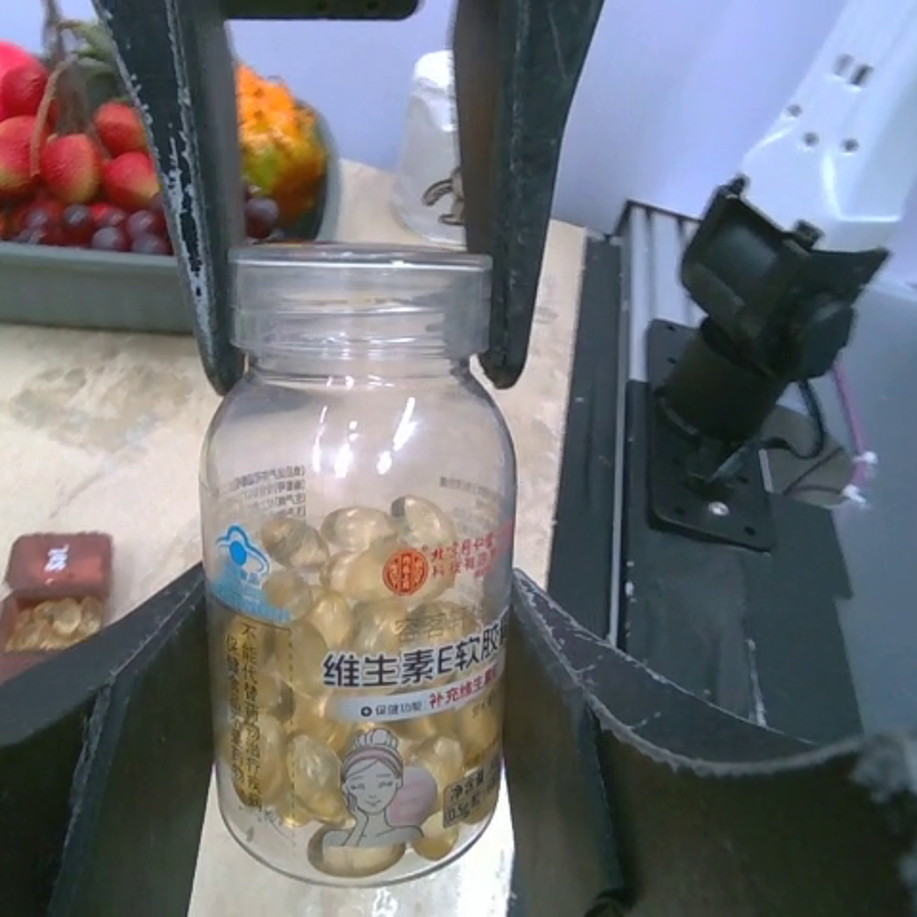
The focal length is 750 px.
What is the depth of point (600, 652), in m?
0.098
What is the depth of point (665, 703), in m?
0.078
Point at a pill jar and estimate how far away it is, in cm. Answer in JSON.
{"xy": [360, 457], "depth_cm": 10.2}
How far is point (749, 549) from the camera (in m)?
0.404
